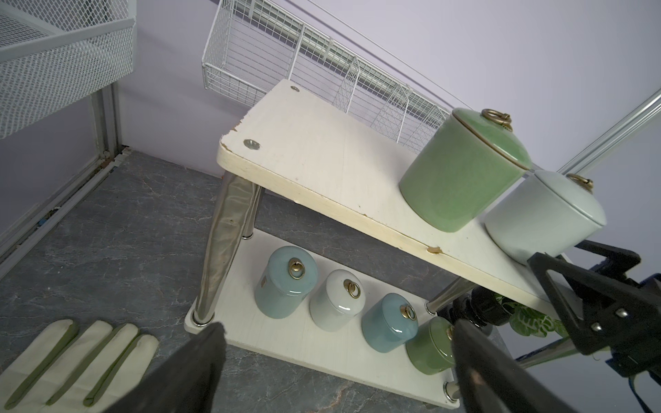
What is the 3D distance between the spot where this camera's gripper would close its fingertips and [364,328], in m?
0.38

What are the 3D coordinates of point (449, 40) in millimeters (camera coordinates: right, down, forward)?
(238, -315, 478)

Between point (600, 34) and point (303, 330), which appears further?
point (600, 34)

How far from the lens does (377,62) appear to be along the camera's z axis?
0.49 meters

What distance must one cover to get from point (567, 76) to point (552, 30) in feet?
0.42

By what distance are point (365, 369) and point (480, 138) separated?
0.38 metres

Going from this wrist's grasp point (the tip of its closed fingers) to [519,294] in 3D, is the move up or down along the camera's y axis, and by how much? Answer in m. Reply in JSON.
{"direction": "down", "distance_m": 0.033}

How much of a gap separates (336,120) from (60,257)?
463 mm

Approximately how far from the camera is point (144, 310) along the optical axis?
0.36m

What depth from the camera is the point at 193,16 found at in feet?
1.38

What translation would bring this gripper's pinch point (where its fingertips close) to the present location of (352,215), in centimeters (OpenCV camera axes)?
(1.5, -4.2, 8.6)

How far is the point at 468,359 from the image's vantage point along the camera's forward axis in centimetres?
8.3

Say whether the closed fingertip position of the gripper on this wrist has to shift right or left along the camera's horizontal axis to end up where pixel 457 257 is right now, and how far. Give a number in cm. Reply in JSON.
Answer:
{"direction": "right", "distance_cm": 11.0}

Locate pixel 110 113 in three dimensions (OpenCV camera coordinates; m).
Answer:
(-0.476, -0.180, 0.493)

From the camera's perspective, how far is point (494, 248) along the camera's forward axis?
256 mm

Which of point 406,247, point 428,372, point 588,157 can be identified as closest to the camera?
point 406,247

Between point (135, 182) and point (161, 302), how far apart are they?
26.7 cm

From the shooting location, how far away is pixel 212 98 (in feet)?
1.69

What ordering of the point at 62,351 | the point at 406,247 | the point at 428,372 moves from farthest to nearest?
the point at 428,372
the point at 62,351
the point at 406,247

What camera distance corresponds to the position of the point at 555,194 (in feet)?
0.74

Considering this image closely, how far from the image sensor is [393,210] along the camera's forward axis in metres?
0.21

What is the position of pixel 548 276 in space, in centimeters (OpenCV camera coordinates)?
(20.5, 6.5, 22.1)

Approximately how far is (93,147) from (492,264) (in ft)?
2.46

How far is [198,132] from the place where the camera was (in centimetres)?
55.7

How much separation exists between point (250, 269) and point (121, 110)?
0.45 meters

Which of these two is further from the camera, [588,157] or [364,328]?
[588,157]

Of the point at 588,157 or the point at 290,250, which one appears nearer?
the point at 290,250
